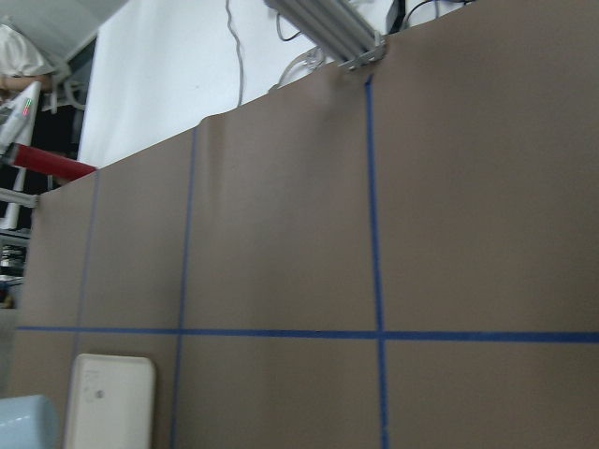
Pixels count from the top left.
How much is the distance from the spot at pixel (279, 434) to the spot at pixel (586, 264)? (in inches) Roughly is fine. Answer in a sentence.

The actual distance between the spot at pixel (279, 434) and the spot at pixel (586, 264) is close to 17 inches.

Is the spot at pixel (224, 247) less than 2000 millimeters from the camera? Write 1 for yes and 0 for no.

1

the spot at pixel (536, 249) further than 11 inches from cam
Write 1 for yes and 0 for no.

1

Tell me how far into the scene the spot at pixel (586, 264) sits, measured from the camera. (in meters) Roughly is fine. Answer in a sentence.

The z-distance from the camera to the spot at pixel (586, 264) is 0.40 meters.

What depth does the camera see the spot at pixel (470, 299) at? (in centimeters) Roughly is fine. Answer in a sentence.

The spot at pixel (470, 299) has a depth from the camera of 46 centimeters.

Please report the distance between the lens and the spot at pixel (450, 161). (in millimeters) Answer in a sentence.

Relative to the camera, the spot at pixel (450, 161) sits at a depth of 506 millimeters.

